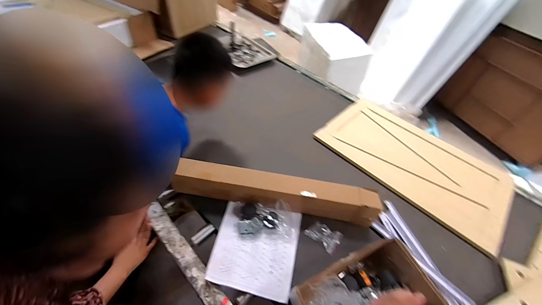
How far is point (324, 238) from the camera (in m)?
0.66
